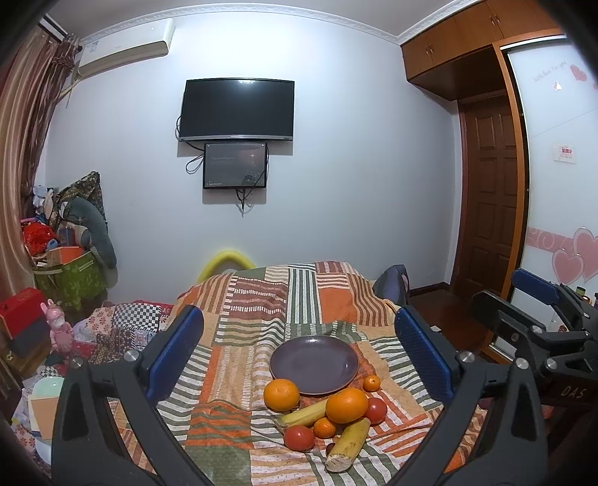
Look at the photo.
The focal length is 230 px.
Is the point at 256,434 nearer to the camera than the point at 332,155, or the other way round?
It looks like the point at 256,434 is nearer.
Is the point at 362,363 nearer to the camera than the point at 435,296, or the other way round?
It looks like the point at 362,363 is nearer.
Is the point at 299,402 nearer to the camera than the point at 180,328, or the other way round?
It looks like the point at 180,328 is nearer.
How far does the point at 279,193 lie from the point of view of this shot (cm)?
148.3 cm or so.
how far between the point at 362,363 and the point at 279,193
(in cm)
Close to 122.3 cm.
